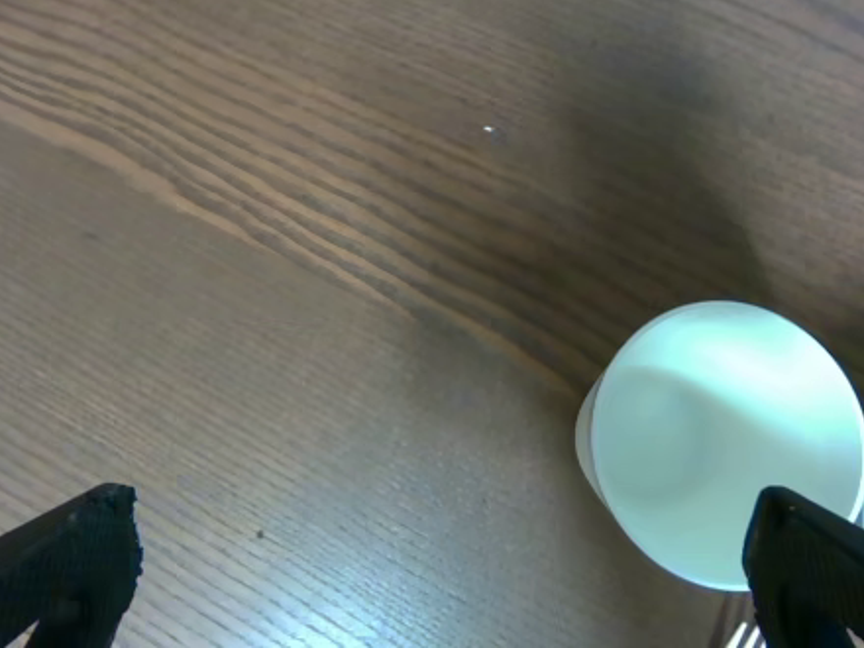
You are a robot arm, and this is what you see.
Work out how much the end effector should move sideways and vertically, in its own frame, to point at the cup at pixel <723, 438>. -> 11.6 cm to the right, 8.9 cm down
